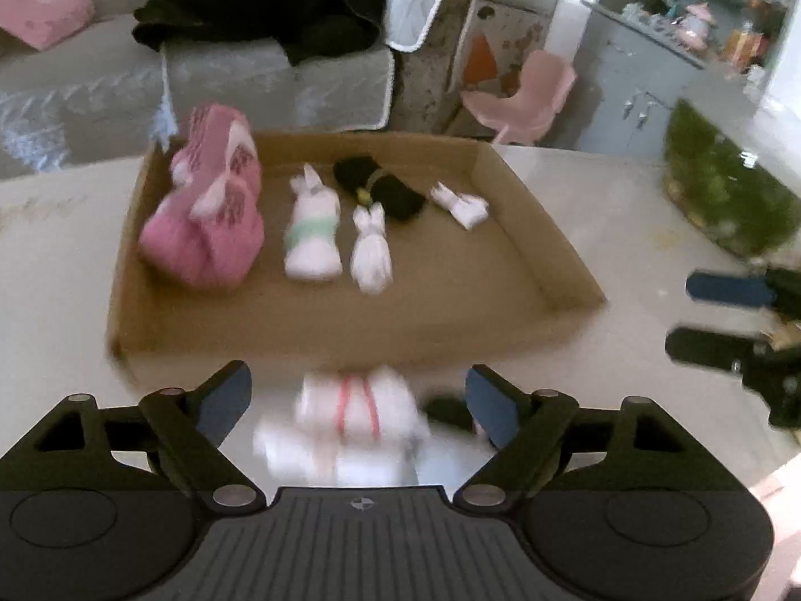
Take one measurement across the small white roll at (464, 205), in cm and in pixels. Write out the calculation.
Real size ≈ 5.5 cm
Edge pixels: (438, 182), (482, 221)
Size in pixels = sqrt((482 - 438)^2 + (221 - 182)^2) = 59 px
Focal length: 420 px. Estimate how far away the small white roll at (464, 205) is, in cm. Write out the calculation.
Distance = focal length * real size / size in pixels = 420 * 5.5 / 59 = 39.2 cm
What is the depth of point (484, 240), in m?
0.370
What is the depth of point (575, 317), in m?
0.267
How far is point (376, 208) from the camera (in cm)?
32.8
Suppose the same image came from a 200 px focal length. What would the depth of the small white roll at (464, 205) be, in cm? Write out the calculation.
Distance = focal length * real size / size in pixels = 200 * 5.5 / 59 = 18.6 cm
